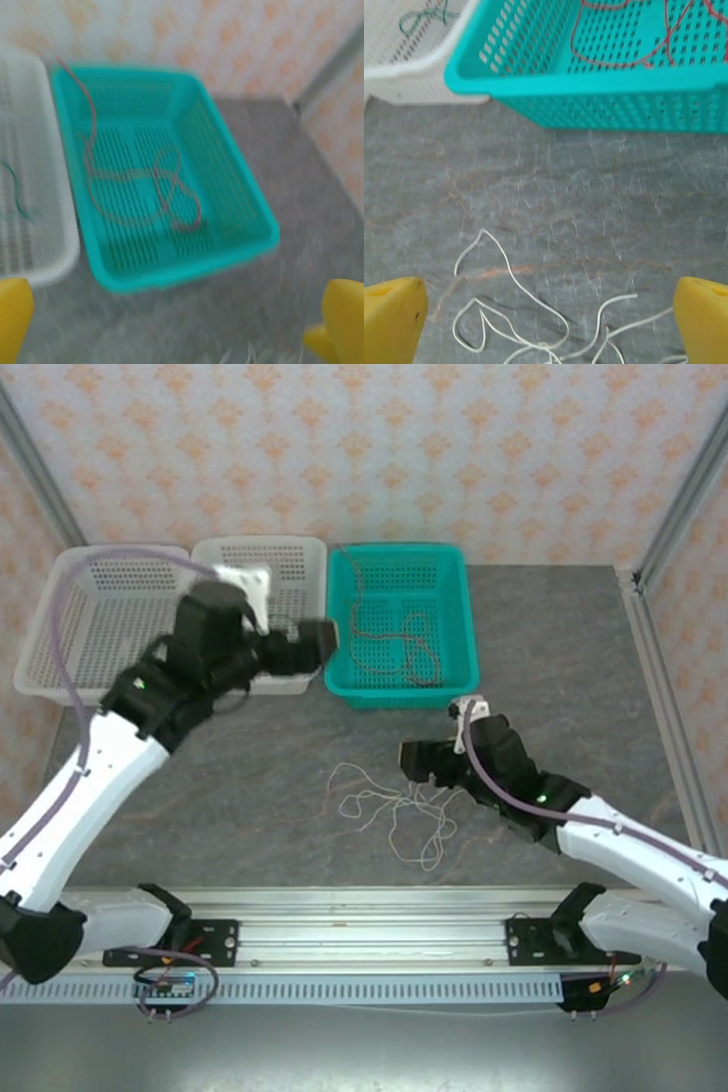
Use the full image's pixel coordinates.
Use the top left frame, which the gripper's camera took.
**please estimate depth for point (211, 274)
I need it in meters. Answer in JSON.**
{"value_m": 0.465}

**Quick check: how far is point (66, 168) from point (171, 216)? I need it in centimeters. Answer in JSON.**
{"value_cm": 19.8}

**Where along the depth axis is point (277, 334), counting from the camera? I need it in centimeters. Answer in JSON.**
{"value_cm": 45.1}

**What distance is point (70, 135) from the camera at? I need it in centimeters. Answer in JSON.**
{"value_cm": 38.3}

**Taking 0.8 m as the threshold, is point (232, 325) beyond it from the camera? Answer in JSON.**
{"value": false}

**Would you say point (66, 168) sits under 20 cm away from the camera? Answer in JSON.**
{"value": false}

